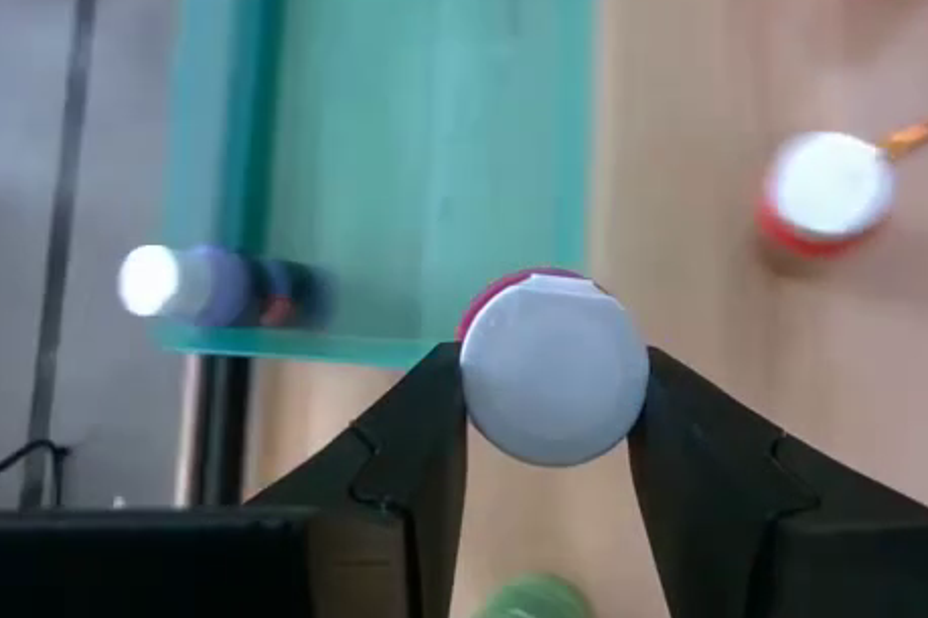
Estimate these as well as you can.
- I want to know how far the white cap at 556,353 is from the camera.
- The camera is 8.8 centimeters from the white cap at 556,353.
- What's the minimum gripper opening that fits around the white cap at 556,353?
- It's about 2.6 centimeters across.
